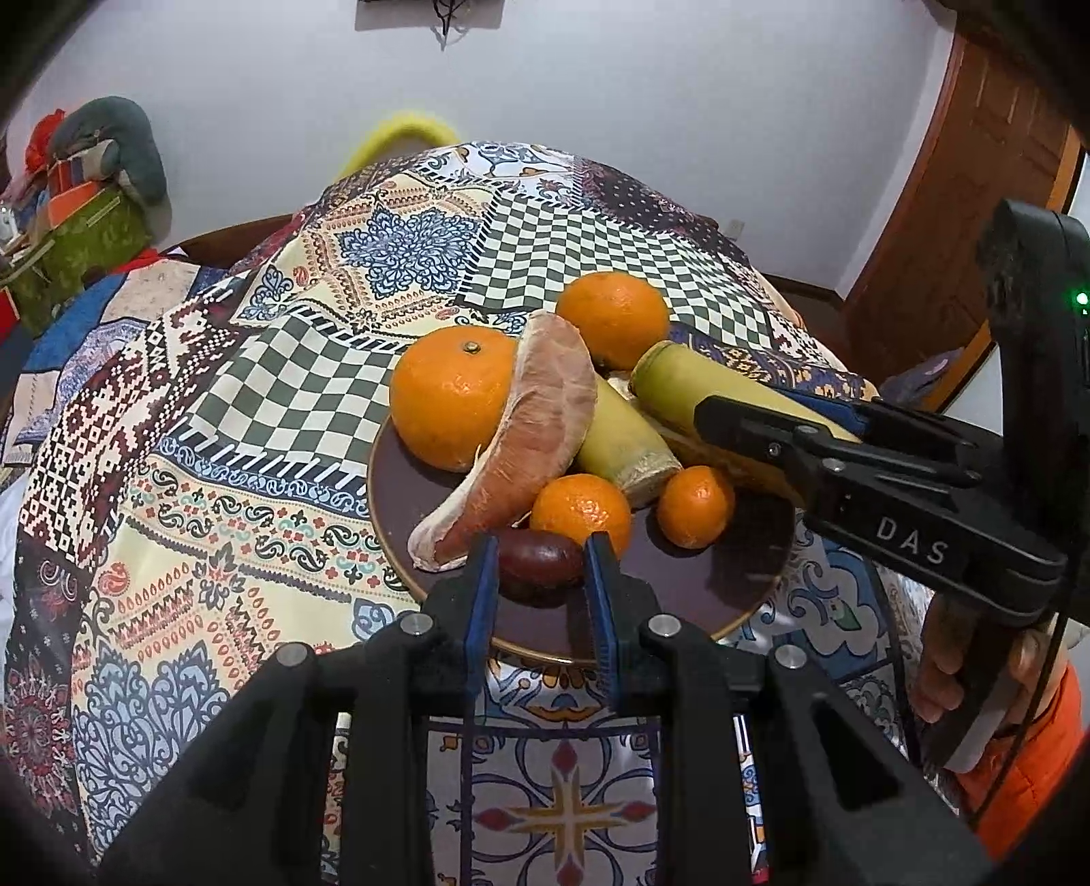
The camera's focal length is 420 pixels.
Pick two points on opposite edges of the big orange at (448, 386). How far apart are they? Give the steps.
Real span: about 5.8 cm
Edge pixels: (429, 464), (464, 326)
Span in pixels = sqrt((464 - 429)^2 + (464 - 326)^2) = 142 px
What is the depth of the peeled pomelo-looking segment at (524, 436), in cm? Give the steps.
Real span: about 9.8 cm
Edge pixels: (452, 568), (580, 335)
Span in pixels = sqrt((580 - 452)^2 + (568 - 335)^2) = 266 px
Distance = focal length * real span / span in pixels = 420 * 9.8 / 266 = 15.5 cm
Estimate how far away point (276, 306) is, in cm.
24.6
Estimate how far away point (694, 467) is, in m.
0.157
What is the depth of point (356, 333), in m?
0.240
